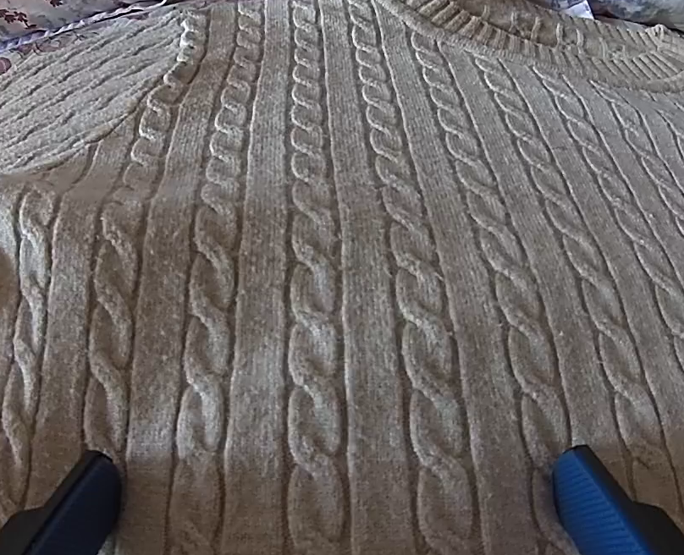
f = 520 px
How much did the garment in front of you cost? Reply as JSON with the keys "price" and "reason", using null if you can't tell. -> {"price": null, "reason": "I can't tell the price from the photo."}
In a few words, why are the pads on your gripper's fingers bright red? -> They're blue, not red.
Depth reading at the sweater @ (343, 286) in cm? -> 16.4 cm
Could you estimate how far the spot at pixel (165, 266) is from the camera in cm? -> 16.7 cm
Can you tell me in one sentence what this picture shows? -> A beige cable-knit sweater is spread out on floral-patterned fabric, with the two fingers of my gripper at the bottom corners.
